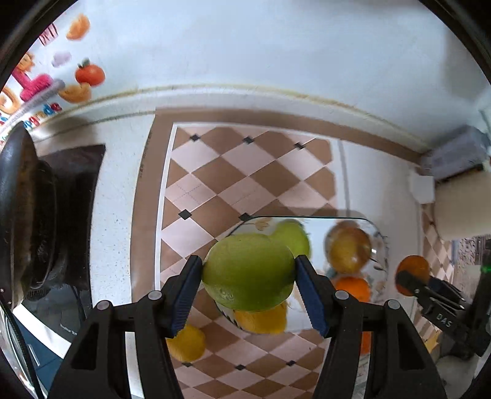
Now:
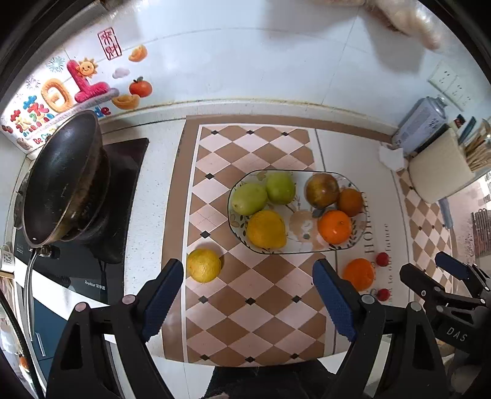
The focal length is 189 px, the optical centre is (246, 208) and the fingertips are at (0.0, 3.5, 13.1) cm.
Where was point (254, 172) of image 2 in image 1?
[252, 217]
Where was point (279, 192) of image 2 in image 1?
[290, 260]
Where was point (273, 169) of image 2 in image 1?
[280, 212]
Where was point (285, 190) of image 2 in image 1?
[298, 254]
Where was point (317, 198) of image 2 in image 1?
[346, 268]
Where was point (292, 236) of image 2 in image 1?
[295, 304]
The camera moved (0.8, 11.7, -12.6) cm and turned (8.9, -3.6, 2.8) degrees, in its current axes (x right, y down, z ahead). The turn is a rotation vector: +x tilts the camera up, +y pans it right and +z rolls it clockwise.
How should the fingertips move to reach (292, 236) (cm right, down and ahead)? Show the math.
In image 1: (295, 304)
Lens distortion: too large to triangulate
Depth by eye ~ 33.3 cm
Right of the camera = (x - centre x) * depth / focal length = (292 - 246) * 33.3 / 189 = 8.1 cm
Down from the camera = (y - centre y) * depth / focal length = (236 - 208) * 33.3 / 189 = 4.9 cm
From the fingertips = (right, down, depth) - fingertips = (8.1, 4.9, 33.3) - (0.0, 3.5, 13.1) = (8.1, 1.4, 20.2) cm
Between the fingers? no
